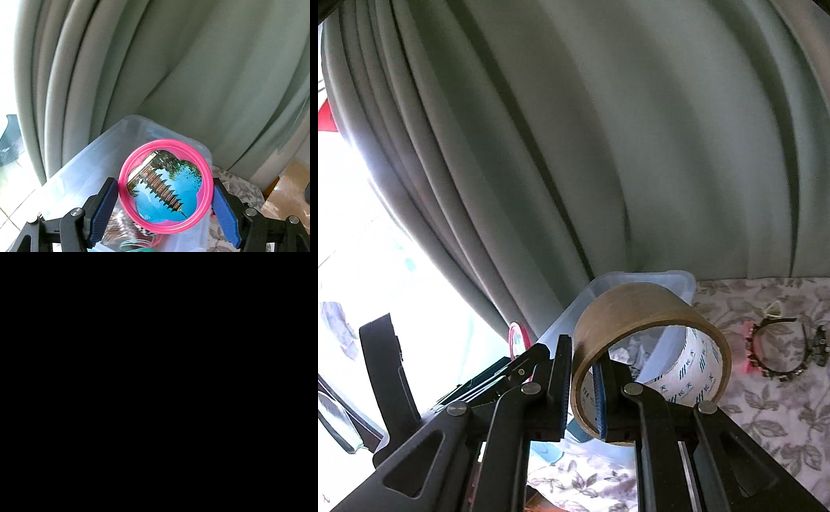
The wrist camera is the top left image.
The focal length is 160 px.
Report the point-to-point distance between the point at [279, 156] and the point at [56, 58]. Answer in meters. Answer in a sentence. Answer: They're about 0.777 meters apart.
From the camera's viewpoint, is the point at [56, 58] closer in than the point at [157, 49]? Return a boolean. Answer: true
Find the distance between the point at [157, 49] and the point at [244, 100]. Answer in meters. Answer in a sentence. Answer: The distance is about 0.310 meters.
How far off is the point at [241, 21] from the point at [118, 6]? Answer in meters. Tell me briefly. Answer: ~0.345 meters
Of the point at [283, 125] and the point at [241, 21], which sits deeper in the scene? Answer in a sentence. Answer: The more distant is the point at [283, 125].
